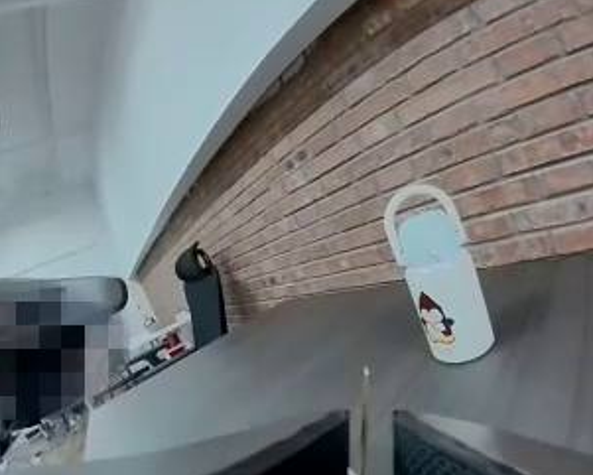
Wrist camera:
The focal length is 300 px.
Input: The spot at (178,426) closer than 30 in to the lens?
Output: Yes
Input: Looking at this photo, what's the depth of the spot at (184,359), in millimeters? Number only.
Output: 911
